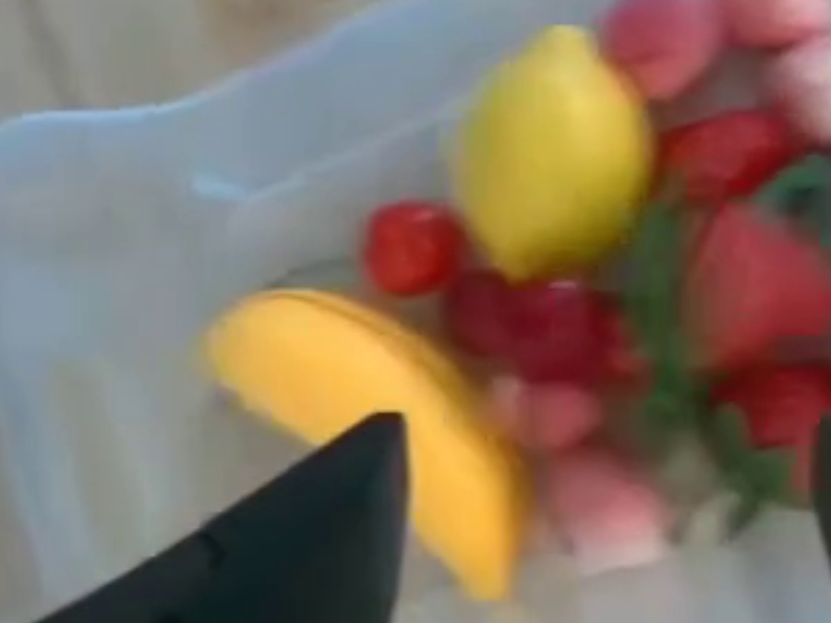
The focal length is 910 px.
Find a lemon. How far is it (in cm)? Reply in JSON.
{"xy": [549, 148], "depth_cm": 19.1}
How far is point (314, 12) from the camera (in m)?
0.241
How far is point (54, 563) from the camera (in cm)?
25.4
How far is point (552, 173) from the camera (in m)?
0.191
